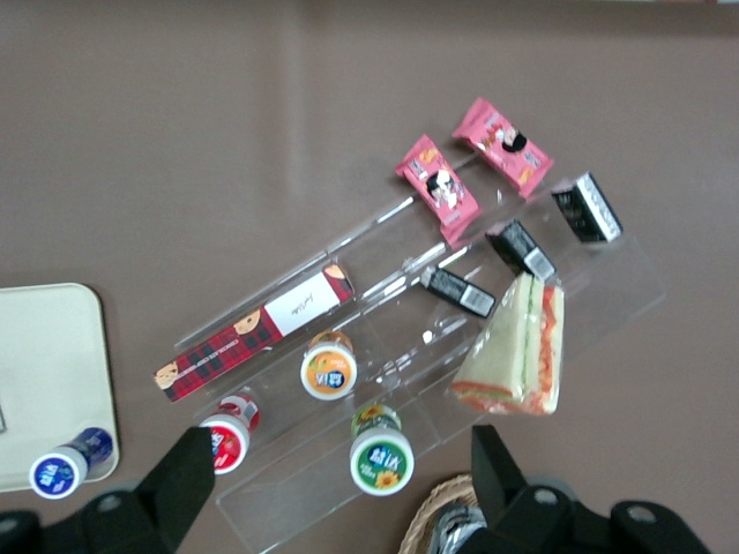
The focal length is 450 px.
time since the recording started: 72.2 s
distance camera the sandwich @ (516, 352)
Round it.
15 inches
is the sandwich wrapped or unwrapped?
still wrapped
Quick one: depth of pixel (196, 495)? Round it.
5 inches
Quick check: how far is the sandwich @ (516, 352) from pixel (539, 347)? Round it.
1 inch
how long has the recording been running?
it's been running for 72.2 s.
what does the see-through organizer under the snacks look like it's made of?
clear plastic
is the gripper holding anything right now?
no, it doesn't seem to be holding anything.
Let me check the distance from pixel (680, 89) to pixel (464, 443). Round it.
23 inches
